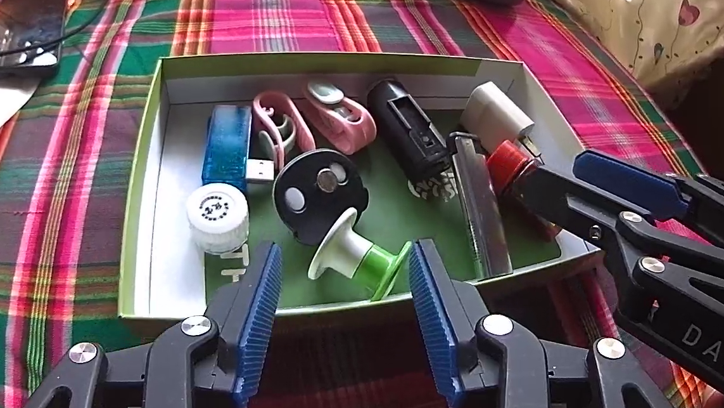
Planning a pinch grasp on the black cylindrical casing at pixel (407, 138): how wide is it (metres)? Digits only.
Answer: 0.028
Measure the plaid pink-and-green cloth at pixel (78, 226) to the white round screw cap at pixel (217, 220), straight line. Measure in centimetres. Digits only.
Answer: 8.1
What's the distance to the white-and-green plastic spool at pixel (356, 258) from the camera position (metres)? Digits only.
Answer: 0.148
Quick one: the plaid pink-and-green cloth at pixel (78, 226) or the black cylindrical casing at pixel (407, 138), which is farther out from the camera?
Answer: black cylindrical casing
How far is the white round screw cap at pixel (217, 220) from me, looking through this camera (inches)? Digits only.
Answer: 6.1
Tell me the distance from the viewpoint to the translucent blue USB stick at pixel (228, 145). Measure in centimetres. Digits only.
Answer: 18.8
